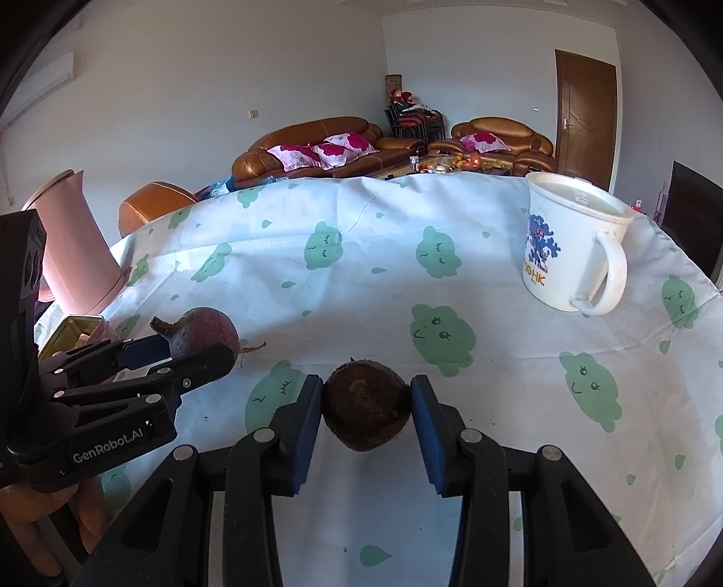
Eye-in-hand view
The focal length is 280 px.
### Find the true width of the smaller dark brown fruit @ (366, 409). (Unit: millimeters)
Roughly 39mm.

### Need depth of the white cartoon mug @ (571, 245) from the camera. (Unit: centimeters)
Roughly 15.5cm.

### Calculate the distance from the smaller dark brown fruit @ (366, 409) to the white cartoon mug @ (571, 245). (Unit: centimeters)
Roughly 17.8cm.

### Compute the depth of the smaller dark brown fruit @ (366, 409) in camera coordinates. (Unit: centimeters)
Roughly 10.9cm.

